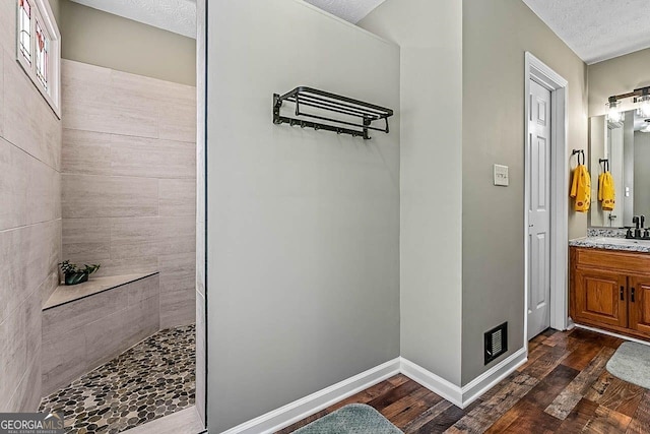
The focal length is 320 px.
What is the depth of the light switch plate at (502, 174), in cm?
209.4
